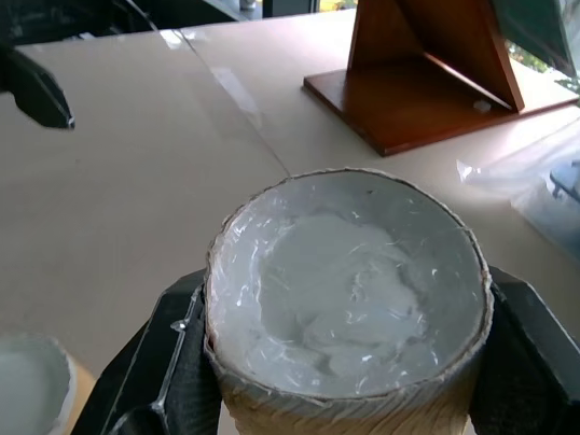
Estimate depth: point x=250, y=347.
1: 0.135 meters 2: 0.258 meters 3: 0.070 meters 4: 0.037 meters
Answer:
3: 0.070 meters
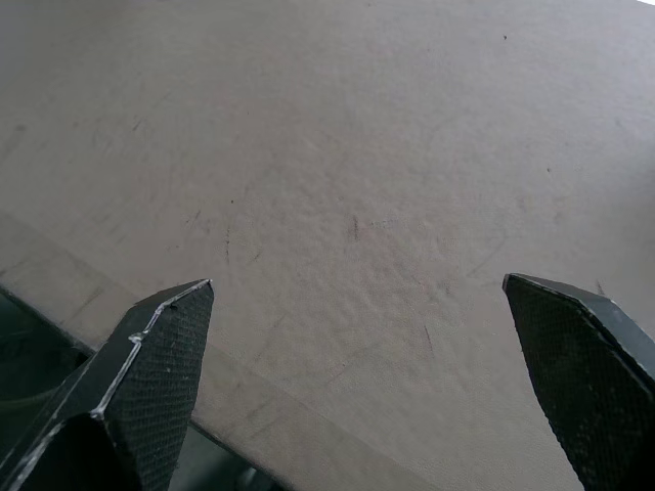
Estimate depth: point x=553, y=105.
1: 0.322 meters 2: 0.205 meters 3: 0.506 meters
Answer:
2: 0.205 meters
